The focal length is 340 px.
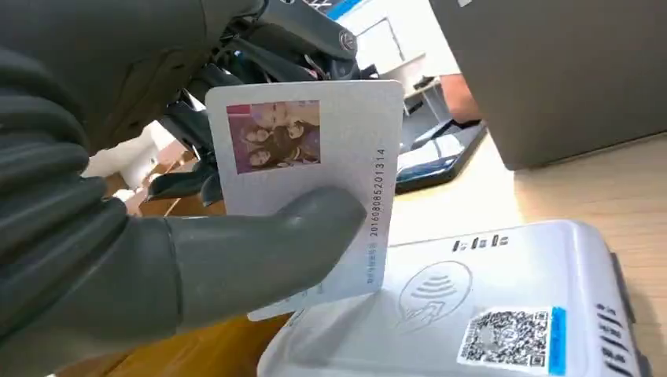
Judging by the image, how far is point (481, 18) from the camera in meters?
0.192

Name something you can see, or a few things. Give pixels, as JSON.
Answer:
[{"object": "card", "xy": [315, 181]}]
